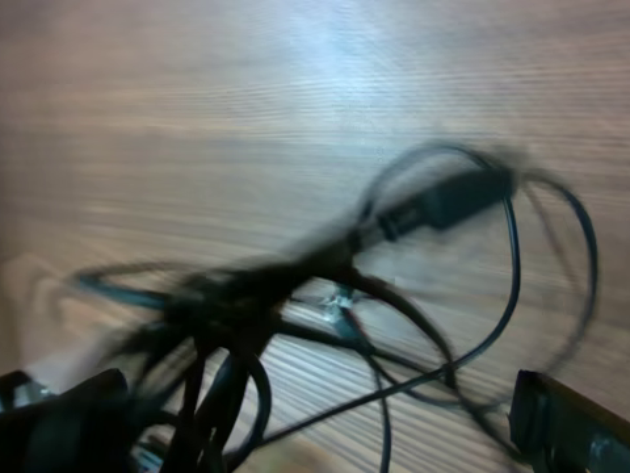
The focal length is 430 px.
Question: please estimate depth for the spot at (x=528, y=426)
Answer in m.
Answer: Approximately 0.089 m.

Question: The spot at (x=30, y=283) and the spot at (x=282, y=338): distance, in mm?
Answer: Best guess: 501 mm.

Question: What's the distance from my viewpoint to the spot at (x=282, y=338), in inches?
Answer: I'd say 13.3 in.

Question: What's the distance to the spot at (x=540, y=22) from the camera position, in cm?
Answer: About 18.8 cm from the camera.

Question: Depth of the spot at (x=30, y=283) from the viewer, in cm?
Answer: It's about 64.3 cm away.

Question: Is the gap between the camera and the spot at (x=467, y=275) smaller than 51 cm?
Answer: yes

